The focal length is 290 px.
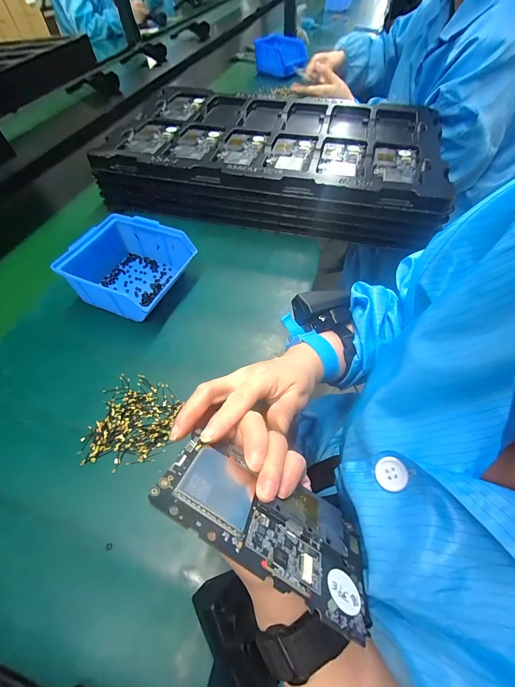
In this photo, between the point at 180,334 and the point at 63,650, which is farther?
the point at 180,334

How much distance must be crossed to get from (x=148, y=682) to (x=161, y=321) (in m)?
0.325

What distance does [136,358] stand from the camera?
352 mm

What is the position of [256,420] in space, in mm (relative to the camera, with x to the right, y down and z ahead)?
(0, 54, 206)

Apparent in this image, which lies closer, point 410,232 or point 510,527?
point 510,527

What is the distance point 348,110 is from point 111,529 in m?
0.759

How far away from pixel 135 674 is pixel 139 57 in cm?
160.8

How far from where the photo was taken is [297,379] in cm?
24.6

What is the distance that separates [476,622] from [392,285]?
2.771 feet

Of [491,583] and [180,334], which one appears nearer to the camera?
[491,583]

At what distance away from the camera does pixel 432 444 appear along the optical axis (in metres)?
0.182

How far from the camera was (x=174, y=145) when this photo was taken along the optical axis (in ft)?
1.608

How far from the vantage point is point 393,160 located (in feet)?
1.545

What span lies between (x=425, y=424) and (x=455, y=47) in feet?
2.277

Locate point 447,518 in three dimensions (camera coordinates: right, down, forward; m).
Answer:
(0.098, 0.091, 0.152)

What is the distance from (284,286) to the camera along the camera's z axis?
41.9 centimetres

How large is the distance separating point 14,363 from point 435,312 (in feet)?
1.455

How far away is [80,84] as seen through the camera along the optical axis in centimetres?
88.3

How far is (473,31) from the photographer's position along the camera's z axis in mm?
486

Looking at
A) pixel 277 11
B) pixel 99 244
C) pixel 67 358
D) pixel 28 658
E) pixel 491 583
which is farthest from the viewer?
pixel 277 11

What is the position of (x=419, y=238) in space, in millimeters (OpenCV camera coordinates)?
(246, -159, 445)

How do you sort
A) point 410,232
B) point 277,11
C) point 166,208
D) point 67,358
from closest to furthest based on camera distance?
point 67,358 → point 410,232 → point 166,208 → point 277,11

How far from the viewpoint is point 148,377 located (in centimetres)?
33.7
